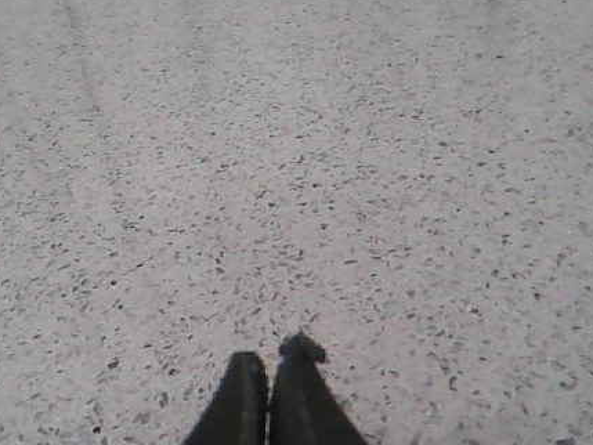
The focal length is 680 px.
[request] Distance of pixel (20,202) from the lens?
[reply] Roughly 0.251 m
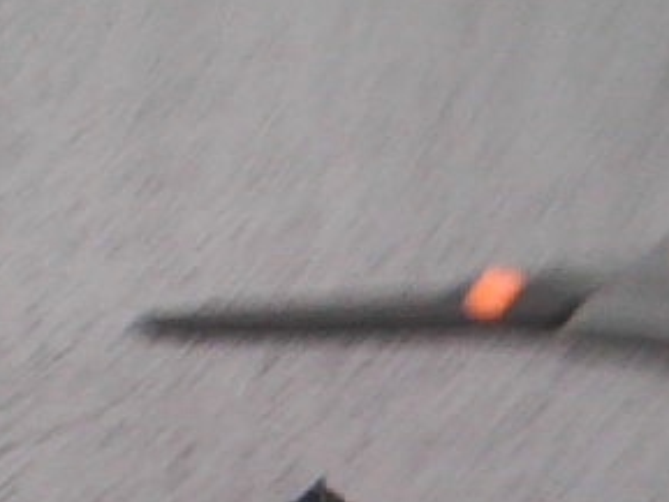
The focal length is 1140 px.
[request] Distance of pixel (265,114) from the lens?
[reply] Roughly 0.353 m
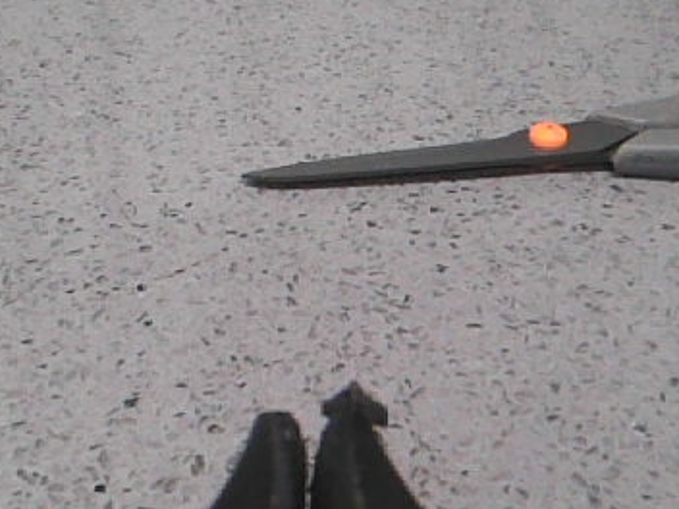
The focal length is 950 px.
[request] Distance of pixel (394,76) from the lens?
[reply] Roughly 0.293 m
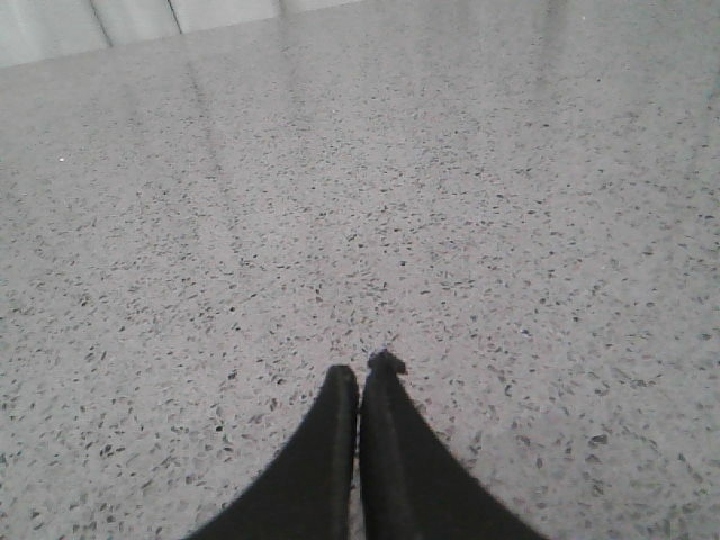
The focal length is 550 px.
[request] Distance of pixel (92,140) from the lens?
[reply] Roughly 0.372 m
